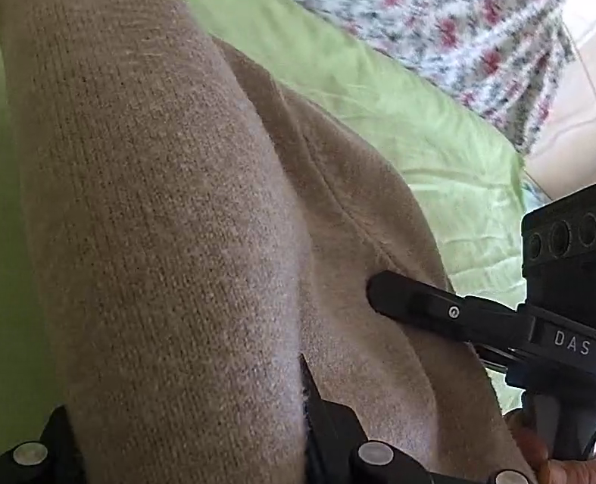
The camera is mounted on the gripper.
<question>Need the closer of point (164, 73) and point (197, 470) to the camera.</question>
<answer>Point (197, 470).</answer>
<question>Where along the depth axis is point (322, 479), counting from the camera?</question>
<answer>8.6 cm.</answer>
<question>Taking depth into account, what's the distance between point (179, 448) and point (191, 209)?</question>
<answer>4.7 cm.</answer>
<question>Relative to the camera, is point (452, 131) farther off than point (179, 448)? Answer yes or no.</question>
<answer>Yes.</answer>
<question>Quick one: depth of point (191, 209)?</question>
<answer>9.3 cm.</answer>
